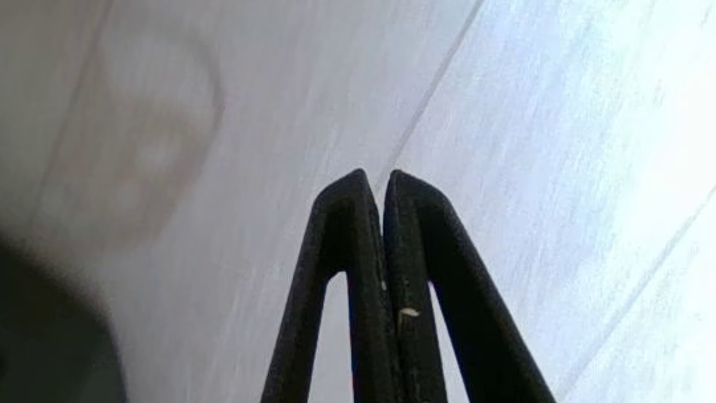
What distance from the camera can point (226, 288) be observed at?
62.7 cm

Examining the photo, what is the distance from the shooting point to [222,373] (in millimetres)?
655

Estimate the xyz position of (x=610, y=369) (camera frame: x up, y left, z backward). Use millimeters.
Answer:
(-130, -193, -666)

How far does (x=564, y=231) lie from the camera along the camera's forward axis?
622 mm

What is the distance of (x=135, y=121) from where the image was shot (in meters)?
0.573

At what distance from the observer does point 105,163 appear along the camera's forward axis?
0.581m

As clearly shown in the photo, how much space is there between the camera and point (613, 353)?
66.1cm

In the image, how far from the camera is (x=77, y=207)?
0.592 metres

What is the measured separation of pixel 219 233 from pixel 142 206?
0.058m

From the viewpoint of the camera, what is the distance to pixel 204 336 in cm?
64.1

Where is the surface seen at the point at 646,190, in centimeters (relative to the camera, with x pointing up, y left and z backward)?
(0.7, -20.3, -61.6)

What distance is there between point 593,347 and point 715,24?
248mm

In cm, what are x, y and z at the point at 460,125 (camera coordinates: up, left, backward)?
(5.1, -6.9, -58.9)

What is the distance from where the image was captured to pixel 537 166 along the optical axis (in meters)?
0.604
